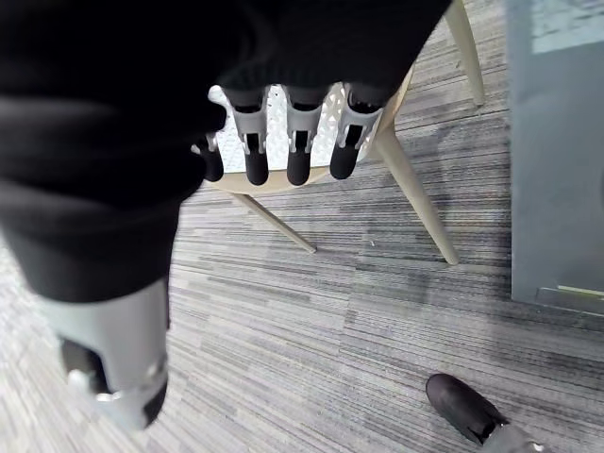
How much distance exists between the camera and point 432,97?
74.0 cm

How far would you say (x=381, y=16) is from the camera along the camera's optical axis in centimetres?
6.1

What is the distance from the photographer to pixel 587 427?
426mm

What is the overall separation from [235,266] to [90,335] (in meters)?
0.92

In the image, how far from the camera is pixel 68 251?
52 mm

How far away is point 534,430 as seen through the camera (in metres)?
0.46

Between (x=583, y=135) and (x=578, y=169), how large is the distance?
0.124 feet

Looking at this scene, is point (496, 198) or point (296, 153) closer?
point (296, 153)

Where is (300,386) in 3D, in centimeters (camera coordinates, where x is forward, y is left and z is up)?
(70.8, -1.2, -34.2)

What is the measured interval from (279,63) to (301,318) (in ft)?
2.41

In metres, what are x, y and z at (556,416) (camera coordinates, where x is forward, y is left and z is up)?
(0.449, -0.400, -0.266)

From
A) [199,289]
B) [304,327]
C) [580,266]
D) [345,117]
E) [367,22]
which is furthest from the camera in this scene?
[199,289]

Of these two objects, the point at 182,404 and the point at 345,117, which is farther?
the point at 182,404

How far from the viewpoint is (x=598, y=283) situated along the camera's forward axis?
0.33 meters

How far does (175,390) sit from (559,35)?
1100 mm

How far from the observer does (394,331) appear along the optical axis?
62.3 centimetres

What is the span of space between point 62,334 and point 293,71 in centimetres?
7.9

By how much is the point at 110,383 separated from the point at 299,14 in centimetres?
8.9

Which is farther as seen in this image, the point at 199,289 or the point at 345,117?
the point at 199,289

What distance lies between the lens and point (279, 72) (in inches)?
2.79

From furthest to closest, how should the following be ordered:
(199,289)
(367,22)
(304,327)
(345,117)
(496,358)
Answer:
(199,289), (304,327), (496,358), (345,117), (367,22)

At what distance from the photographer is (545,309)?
1.627ft

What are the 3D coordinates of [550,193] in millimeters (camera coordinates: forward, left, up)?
(248, -214, 41)
